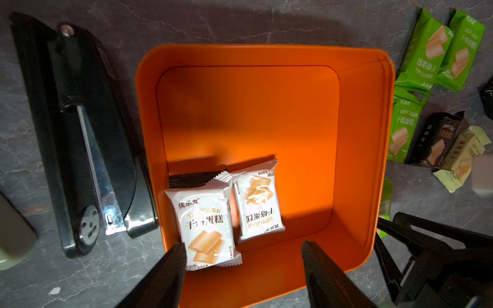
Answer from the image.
Operator: Compared with the black stapler located at x=93, y=161, does the black packet located at x=439, y=133 need the focus ring turned more toward minimum focus?
Robot: no
Operator: Would sliding the black stapler located at x=93, y=161 a little rightward in the image bring it nearer to the black packet located at x=439, y=133?
Robot: yes
Operator: Which of the black packet located at x=439, y=133 or the black stapler located at x=93, y=161 would a ball rolled straight from the camera at constant speed hit first, if aimed at each in turn?
Robot: the black stapler
Operator: Taking x as the pixel column, increasing rightward, which object would argmax over x return: the black packet located at x=439, y=133 or the white packet located at x=254, y=182?
Robot: the black packet
Operator: If the white packet located at x=254, y=182 is towed to the right on screen, is it being pulled toward the black stapler located at x=93, y=161?
Robot: no
